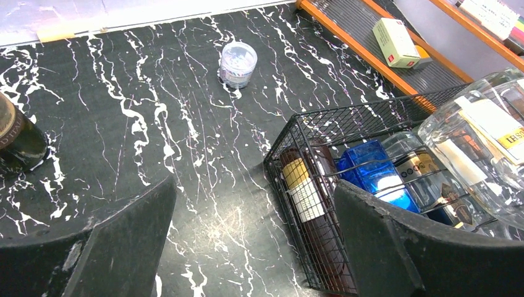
Input: If the gripper slid straight sideways into the bottle at (x=22, y=138), which side of the bottle at (x=22, y=138), as the camera sees it, would not take the hit, right or left?
Output: left
Input: If the image were rotated by two quarter turns, would the rack at (x=343, y=126) sit on the left or right?
Output: left
